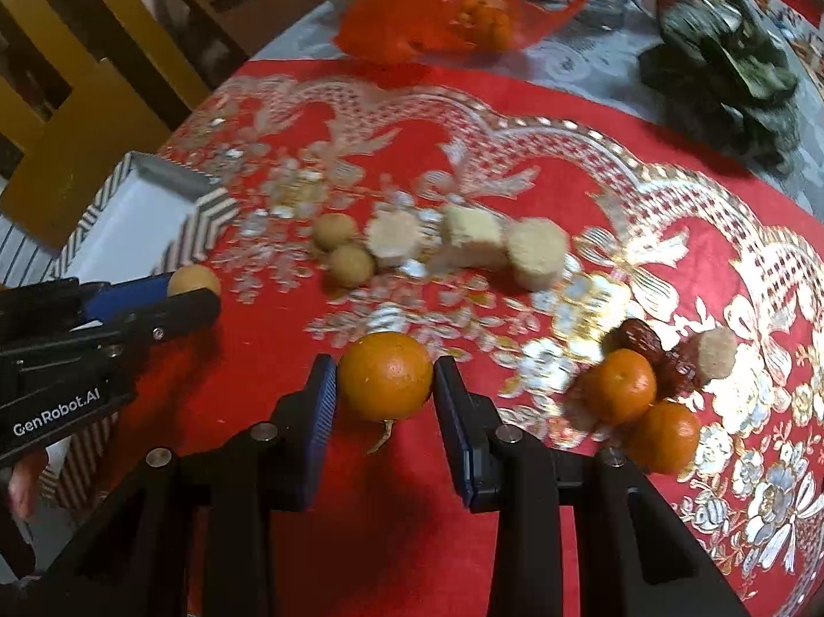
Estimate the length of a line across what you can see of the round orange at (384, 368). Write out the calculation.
Physical size ≈ 2.9 cm
Opposite edges: (384, 331), (384, 420)
Apparent size = 420 − 331 = 89 px
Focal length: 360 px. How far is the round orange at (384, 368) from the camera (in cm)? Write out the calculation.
Depth = focal length × physical size / apparent size = 360 × 2.9 / 89 = 11.7 cm
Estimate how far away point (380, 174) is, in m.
0.23
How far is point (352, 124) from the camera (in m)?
0.27
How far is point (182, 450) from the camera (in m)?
0.18
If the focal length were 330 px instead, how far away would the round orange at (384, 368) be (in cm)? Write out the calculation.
Depth = focal length × physical size / apparent size = 330 × 2.9 / 89 = 10.8 cm
